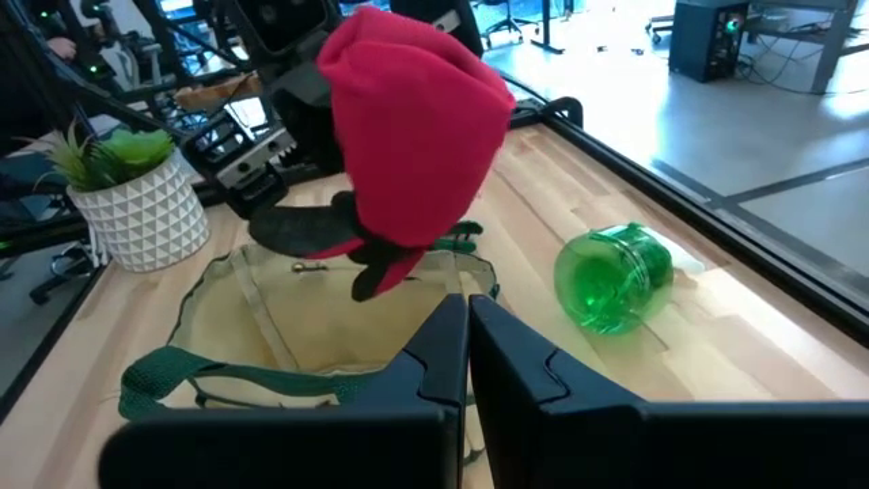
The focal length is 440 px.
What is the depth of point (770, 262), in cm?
40.0
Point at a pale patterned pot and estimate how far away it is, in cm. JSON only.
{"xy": [143, 215], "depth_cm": 55.8}
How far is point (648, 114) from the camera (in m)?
2.827
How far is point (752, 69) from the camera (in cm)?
304.9
